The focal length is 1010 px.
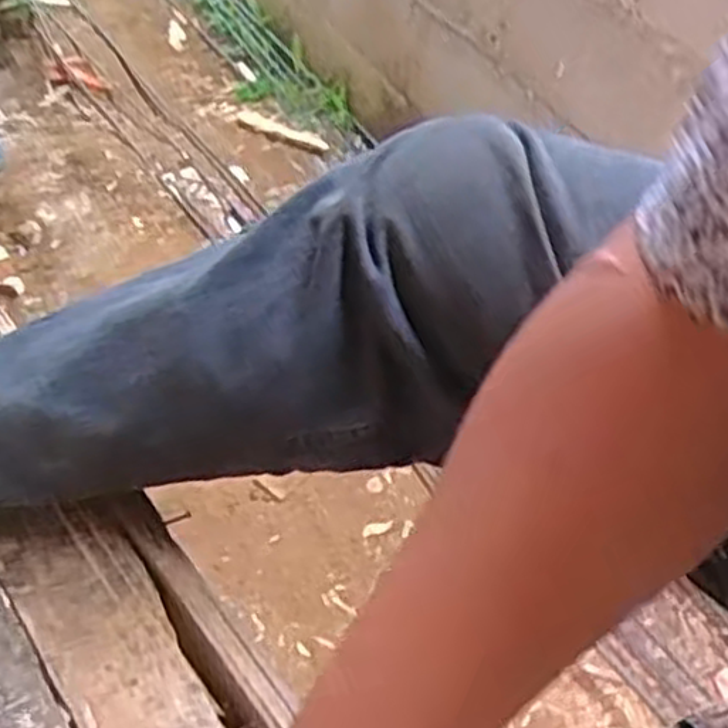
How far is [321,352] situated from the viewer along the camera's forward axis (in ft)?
1.850

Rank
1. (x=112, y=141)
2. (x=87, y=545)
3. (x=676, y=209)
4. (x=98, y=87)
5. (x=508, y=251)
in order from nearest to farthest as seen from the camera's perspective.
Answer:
(x=676, y=209)
(x=508, y=251)
(x=87, y=545)
(x=112, y=141)
(x=98, y=87)

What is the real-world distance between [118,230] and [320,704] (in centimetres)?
171.3

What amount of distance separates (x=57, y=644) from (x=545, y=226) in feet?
1.230

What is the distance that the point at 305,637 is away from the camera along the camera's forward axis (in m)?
1.332

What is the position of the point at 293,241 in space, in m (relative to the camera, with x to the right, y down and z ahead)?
(-0.040, -0.068, 0.571)

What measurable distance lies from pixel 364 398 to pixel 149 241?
4.709 feet

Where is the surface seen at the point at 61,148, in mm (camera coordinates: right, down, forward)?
(-612, -434, 2059)

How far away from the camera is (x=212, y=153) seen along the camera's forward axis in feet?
7.606

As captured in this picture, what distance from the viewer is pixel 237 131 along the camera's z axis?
2.468 m

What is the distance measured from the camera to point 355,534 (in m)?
1.444

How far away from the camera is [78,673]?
1.902ft

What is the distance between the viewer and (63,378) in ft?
1.904

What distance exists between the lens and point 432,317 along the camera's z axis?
1.836 ft

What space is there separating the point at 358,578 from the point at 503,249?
0.915 m

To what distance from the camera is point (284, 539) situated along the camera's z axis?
1.433m

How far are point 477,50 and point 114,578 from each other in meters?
1.585

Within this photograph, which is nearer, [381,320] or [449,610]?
[449,610]

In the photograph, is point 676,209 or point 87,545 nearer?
point 676,209

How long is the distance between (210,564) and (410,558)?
1147mm

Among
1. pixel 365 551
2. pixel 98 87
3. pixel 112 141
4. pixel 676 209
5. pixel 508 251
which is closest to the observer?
pixel 676 209

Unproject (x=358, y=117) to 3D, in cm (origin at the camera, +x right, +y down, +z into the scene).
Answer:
(-1.5, -58.6, 246.3)

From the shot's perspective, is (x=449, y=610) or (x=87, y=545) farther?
(x=87, y=545)
